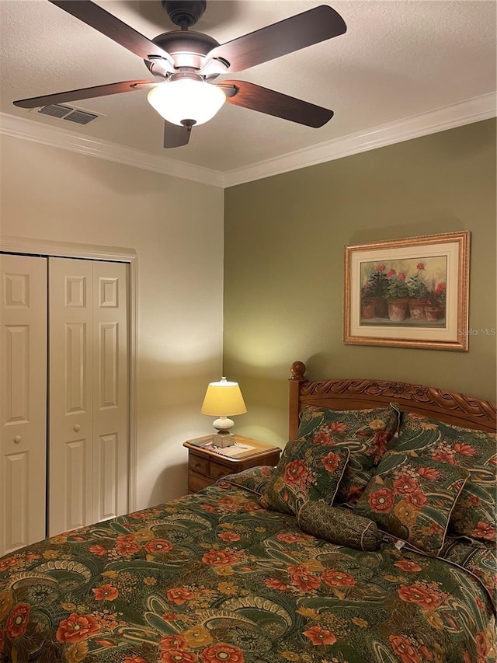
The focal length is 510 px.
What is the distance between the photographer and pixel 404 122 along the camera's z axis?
292 centimetres

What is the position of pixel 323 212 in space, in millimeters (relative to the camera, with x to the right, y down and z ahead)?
(500, -793, 3418)

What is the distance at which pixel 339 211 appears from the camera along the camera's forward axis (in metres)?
3.32

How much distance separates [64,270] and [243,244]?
1382 mm

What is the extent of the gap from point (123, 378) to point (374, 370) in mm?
1702

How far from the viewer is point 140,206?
359cm

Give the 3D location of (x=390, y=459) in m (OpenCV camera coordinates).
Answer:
(0.65, 0.59, 2.35)

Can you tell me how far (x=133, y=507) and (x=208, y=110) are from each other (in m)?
2.83

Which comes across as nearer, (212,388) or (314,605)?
(314,605)

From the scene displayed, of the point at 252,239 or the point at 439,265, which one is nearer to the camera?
the point at 439,265

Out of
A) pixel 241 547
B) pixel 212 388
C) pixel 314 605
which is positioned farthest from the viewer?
pixel 212 388

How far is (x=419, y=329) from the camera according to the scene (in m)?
2.90

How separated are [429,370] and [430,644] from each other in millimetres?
1586

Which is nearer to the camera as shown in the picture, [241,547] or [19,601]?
[19,601]

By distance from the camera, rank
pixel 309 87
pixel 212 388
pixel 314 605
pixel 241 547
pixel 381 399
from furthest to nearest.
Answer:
pixel 212 388, pixel 381 399, pixel 309 87, pixel 241 547, pixel 314 605

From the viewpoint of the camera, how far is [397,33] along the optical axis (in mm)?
2010

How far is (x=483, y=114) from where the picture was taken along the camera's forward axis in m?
2.62

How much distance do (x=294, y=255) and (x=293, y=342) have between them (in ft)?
2.01

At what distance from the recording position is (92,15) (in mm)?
1409

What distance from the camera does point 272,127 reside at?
304 cm

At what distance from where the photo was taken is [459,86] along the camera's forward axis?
2.48 meters

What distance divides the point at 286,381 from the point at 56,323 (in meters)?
1.60

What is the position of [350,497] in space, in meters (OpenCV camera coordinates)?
(0.48, 0.78, 2.42)
